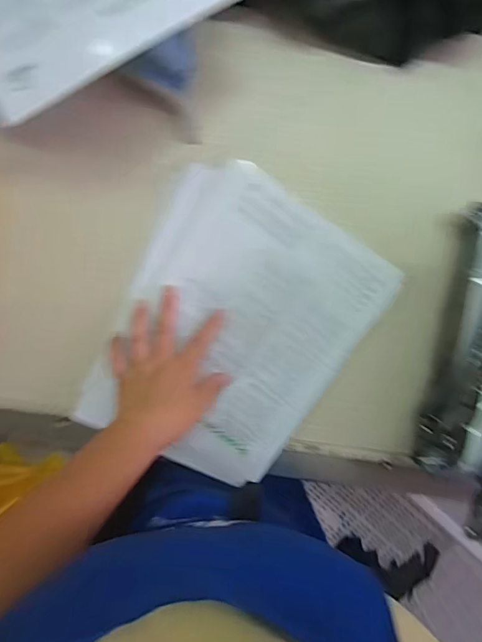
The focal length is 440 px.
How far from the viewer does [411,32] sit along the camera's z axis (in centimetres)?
44.0

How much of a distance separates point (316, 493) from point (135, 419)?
1173 millimetres

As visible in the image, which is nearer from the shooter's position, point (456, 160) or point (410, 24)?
point (410, 24)

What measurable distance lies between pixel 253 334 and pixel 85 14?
324 millimetres

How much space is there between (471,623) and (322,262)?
4.623 feet

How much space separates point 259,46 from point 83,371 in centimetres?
39.8

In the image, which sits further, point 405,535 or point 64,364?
point 405,535

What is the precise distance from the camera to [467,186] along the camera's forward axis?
0.519 metres

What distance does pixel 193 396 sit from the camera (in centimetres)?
46.5

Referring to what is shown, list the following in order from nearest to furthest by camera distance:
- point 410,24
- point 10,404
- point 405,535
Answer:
1. point 410,24
2. point 10,404
3. point 405,535

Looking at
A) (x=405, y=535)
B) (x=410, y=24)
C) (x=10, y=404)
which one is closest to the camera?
(x=410, y=24)

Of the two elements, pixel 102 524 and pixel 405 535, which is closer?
pixel 102 524

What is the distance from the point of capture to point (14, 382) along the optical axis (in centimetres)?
49.7

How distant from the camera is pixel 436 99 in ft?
1.595

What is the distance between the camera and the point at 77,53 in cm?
35.9

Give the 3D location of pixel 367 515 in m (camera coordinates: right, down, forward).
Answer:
(0.417, 0.640, 1.463)

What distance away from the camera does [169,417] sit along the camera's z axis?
1.482 feet

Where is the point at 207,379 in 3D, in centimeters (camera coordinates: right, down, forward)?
(-3.5, 6.3, 47.3)

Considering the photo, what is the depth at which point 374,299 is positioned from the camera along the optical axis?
47.0 centimetres

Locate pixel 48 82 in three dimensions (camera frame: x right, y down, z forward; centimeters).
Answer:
(-15.5, -19.2, 35.8)

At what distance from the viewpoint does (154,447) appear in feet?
1.441

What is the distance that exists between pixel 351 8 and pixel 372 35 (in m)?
0.033

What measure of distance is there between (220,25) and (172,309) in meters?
0.279
